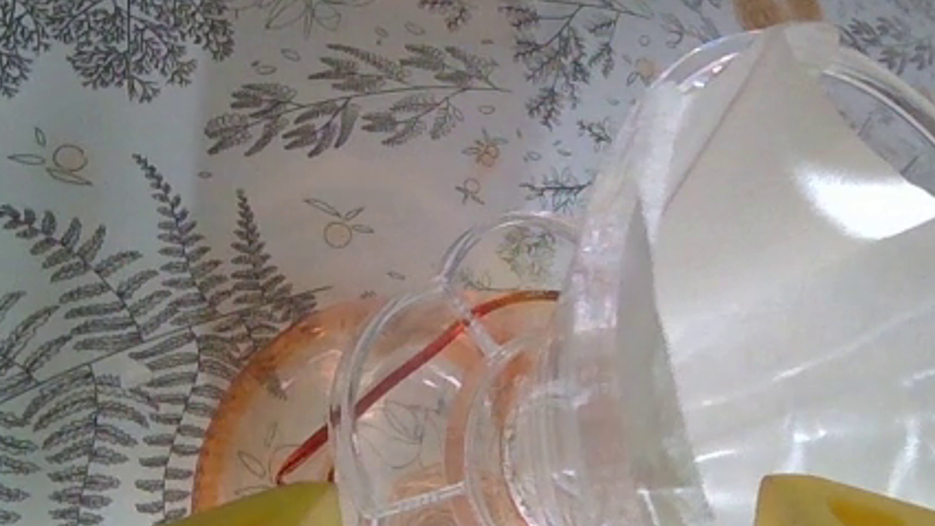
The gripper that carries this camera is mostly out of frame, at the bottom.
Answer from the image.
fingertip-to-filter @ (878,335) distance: 8.2 centimetres
